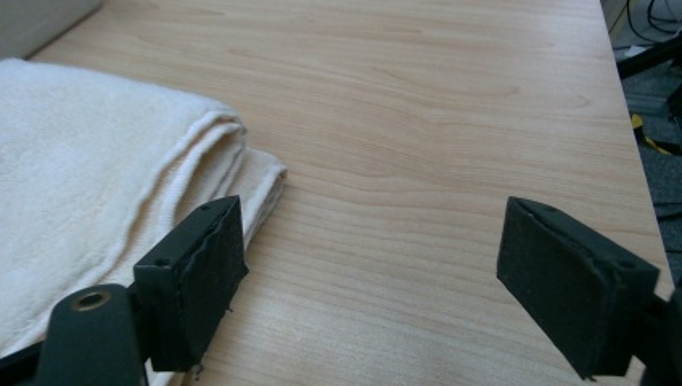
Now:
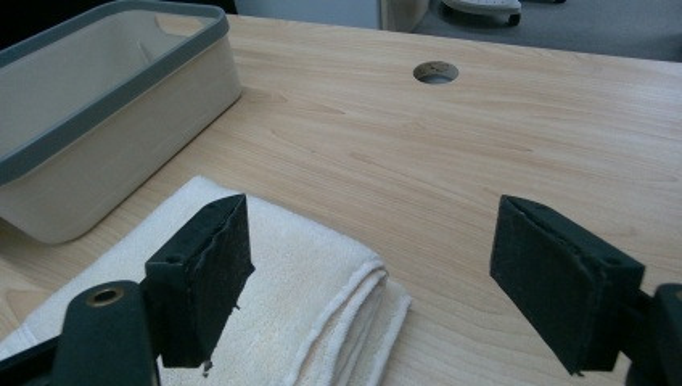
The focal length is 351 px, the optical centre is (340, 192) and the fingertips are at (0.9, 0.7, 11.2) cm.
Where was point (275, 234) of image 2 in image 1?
[103, 97]
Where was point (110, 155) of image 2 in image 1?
out of view
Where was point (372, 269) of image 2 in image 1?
[219, 117]
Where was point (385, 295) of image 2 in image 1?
[247, 158]
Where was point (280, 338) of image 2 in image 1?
[107, 208]
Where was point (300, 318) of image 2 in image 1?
[131, 181]
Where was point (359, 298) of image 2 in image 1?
[202, 147]
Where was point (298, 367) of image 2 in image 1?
[125, 232]
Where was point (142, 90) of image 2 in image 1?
out of view
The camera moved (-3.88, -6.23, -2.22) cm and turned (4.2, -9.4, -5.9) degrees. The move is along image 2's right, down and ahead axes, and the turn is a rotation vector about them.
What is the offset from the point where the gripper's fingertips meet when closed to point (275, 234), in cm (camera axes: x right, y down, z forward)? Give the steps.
Same point in image 1: (103, 97)
Lens distortion: small
With the camera's turn undone = (103, 97) rotated by (-4.2, 9.4, 5.9) degrees = (191, 112)
Disparity in y = 112 − 234 = -122 px
Pixels from centre = 112 − 192 = -80 px
Depth = (focal length × move down − pixels from centre × move ahead) ÷ disparity = (351 × (-6.23) − (-80) × (-2.22)) ÷ (-122) = (-2186.73 − 177.6) ÷ (-122) = -2364.33 ÷ (-122) = 19.4 cm
Right of the camera = (x − centre x) × depth ÷ focal length = (275 − 340) × 19.4 ÷ 351 = -3.6 cm
Down from the camera = (y − centre y) × depth ÷ focal length = (234 − 192) × 19.4 ÷ 351 = 2.3 cm
From the fingertips = (right, down, depth) − fingertips = (-3.6, 2.3, 19.4) − (0.9, 0.7, 11.2) = (-4.5, 1.6, 8.2) cm
Between the fingers? no
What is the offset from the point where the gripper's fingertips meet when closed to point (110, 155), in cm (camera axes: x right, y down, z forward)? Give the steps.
Same point in image 1: out of view, so can't triangulate
Depth ≈ 27.6 cm
Right of the camera ≈ -18.3 cm
Down from the camera ≈ -3.0 cm
From the fingertips = (right, down, depth) − fingertips = (-18.3, -3.0, 27.6) − (0.9, 0.7, 11.2) = (-19.2, -3.7, 16.4) cm
Between the fingers? no
